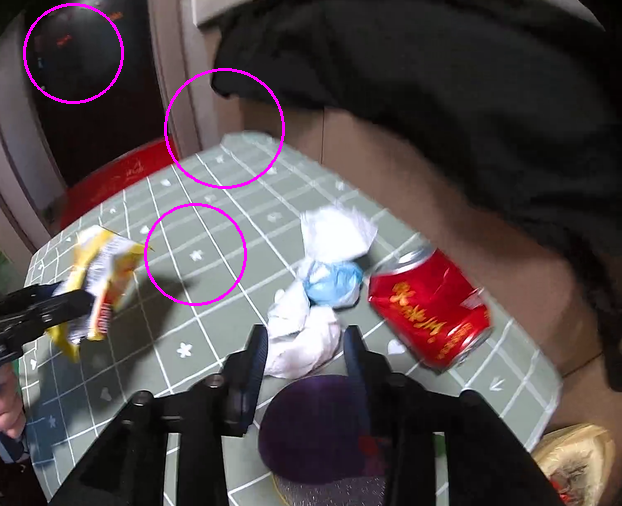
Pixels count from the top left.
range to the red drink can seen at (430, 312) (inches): 6.8
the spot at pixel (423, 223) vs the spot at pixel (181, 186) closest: spot at pixel (423, 223)
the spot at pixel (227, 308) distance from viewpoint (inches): 8.4
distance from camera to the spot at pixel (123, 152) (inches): 62.5
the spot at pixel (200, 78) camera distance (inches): 21.5
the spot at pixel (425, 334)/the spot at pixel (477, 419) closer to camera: spot at pixel (477, 419)
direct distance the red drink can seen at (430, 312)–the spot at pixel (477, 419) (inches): 5.1
